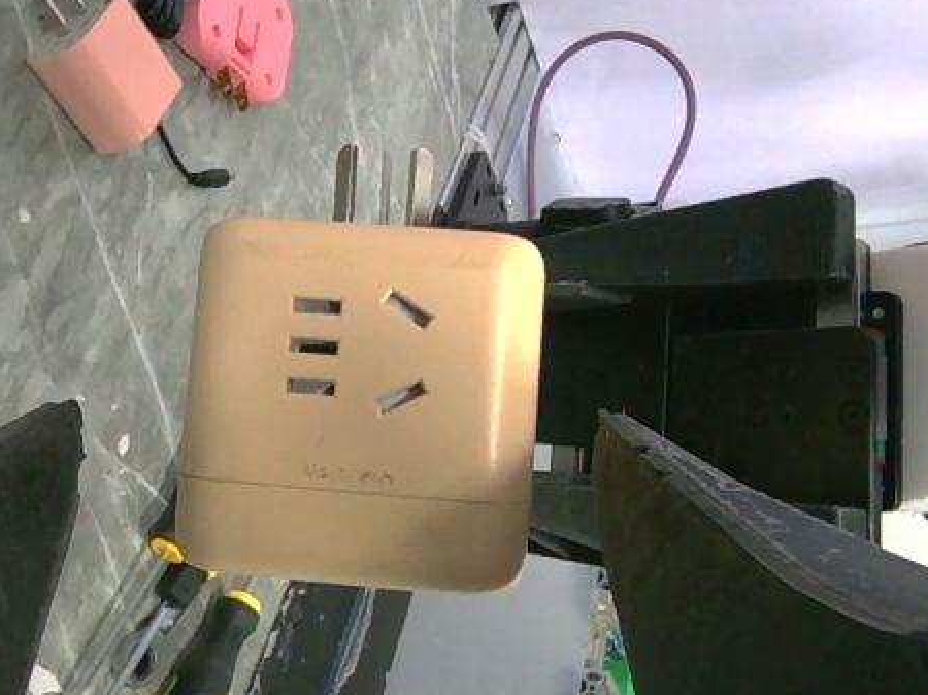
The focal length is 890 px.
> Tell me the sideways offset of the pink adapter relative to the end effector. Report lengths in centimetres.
left: 5.6 centimeters
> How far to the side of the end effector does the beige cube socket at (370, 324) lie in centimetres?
right: 0.6 centimeters
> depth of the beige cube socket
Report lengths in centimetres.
14.2 centimeters
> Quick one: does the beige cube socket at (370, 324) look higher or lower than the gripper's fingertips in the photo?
higher
